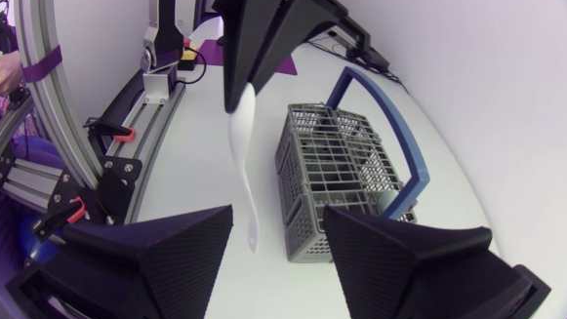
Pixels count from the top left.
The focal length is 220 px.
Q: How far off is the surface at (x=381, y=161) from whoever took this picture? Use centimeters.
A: 30.3cm
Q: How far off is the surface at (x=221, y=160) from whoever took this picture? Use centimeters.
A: 39.1cm
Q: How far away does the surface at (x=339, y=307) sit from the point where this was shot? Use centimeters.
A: 26.0cm
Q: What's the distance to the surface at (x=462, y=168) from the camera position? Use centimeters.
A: 59.6cm
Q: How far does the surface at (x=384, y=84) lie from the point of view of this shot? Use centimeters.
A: 86.4cm
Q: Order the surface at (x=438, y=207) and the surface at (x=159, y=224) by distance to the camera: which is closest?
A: the surface at (x=159, y=224)
